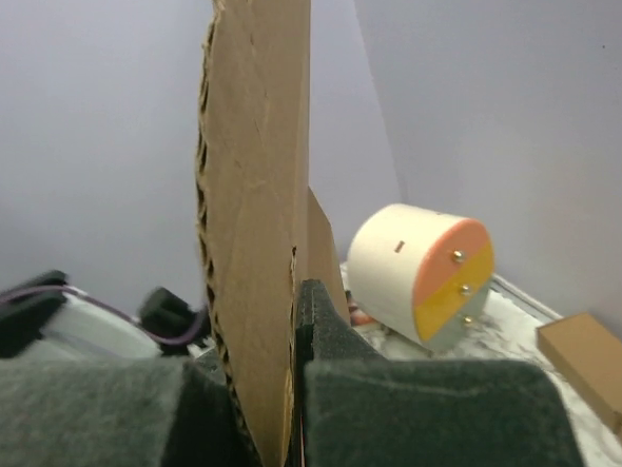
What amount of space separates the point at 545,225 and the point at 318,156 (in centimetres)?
53.3

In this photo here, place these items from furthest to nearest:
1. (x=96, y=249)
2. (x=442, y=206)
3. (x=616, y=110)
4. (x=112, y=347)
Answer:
(x=442, y=206) > (x=96, y=249) > (x=112, y=347) > (x=616, y=110)

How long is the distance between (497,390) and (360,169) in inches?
42.73

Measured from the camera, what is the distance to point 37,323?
0.591 metres

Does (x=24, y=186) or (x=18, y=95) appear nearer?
(x=18, y=95)

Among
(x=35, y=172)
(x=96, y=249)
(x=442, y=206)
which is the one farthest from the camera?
(x=442, y=206)

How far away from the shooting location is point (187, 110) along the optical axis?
0.875 meters

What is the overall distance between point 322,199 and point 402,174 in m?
0.232

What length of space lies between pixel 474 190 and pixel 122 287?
0.818m

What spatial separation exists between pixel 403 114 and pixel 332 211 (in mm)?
304

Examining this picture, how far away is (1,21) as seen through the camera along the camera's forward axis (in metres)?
0.710

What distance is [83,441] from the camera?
0.031 meters

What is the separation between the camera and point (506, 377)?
33mm

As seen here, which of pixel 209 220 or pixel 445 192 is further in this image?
pixel 445 192

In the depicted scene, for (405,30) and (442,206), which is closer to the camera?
(405,30)

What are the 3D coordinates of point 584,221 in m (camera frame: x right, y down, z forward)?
(0.436, -0.019, 0.646)

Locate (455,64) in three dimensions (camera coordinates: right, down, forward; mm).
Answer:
(265, -309, 750)

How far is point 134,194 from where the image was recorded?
89.9cm

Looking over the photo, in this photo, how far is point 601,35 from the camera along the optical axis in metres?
0.503

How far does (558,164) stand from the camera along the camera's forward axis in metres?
0.646

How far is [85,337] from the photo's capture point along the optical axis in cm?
63.6

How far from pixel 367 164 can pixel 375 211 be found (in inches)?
5.48

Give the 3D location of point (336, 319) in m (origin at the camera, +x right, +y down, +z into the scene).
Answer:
(0.006, 0.021, 0.101)
